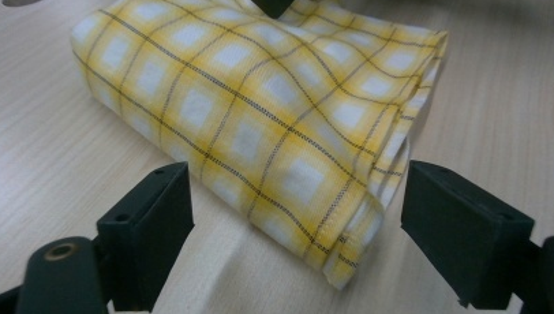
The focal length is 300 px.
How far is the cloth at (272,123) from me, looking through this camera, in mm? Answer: roughly 118 mm
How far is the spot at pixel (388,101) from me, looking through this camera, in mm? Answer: roughly 153 mm
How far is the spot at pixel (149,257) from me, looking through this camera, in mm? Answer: roughly 70 mm
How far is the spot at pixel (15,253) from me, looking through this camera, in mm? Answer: roughly 134 mm
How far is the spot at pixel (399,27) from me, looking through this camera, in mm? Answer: roughly 192 mm
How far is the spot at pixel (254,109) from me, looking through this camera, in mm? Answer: roughly 121 mm
